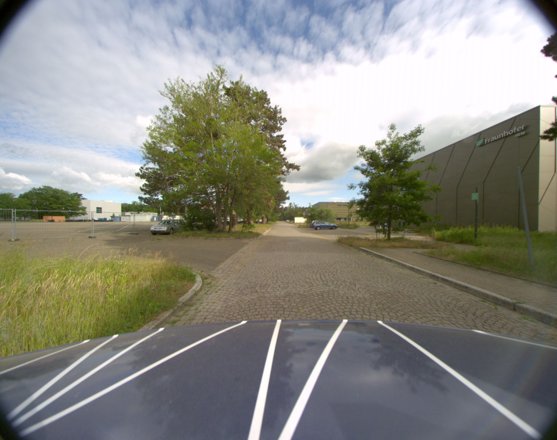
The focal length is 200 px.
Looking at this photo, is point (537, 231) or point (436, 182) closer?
point (537, 231)

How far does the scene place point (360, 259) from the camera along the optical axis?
836cm

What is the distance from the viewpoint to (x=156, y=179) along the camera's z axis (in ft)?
69.7

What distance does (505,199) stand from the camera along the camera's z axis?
16725 millimetres

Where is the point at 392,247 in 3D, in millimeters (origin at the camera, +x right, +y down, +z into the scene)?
(6043, 1352, 10421)

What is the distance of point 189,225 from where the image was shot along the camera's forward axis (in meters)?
17.5

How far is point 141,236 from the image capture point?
17527 millimetres

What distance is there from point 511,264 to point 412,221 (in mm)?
6359

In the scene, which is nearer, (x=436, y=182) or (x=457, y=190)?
(x=457, y=190)

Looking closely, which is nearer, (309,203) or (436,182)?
(436,182)

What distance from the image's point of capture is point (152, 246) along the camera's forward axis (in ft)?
38.6

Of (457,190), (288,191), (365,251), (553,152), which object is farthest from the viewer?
(288,191)

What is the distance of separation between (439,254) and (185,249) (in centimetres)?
1182

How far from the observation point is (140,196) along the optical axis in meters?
21.0

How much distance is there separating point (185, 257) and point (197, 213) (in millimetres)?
9815

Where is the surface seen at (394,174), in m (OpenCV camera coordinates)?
(7.35, -3.08, 12.53)

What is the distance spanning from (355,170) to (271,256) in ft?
30.4

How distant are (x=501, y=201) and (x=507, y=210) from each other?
93cm

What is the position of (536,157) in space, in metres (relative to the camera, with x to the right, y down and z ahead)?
(19.37, -4.84, 14.75)

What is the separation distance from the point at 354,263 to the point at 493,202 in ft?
63.7

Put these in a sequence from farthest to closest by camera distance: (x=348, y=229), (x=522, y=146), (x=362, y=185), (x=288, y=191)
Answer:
(x=288, y=191), (x=348, y=229), (x=522, y=146), (x=362, y=185)

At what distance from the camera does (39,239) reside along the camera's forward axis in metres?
14.4

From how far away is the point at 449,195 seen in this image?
22432mm
